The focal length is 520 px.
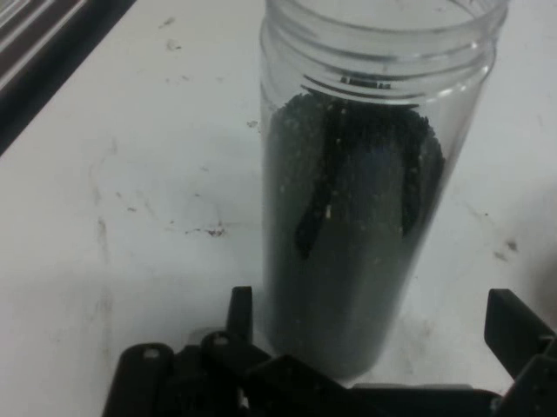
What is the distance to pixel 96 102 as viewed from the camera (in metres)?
0.379

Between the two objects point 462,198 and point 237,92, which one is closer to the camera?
point 462,198

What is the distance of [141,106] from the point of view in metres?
0.378

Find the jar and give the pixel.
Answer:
(357, 200)

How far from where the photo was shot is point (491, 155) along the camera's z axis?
0.349m

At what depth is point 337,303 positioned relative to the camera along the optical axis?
19.8 centimetres

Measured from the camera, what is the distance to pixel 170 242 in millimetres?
297

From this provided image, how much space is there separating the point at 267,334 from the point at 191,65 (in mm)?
240

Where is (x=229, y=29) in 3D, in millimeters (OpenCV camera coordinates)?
(-42, -151, 447)

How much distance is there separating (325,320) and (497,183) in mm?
181

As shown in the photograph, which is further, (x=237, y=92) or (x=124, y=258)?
(x=237, y=92)

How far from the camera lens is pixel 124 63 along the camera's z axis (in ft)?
1.349

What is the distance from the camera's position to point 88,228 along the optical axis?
11.92 inches

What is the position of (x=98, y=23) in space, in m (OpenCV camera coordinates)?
(-0.219, -0.226, 0.647)

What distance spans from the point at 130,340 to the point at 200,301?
39 mm

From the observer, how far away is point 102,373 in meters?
0.246

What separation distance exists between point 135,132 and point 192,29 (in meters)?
0.134

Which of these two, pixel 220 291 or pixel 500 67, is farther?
pixel 500 67
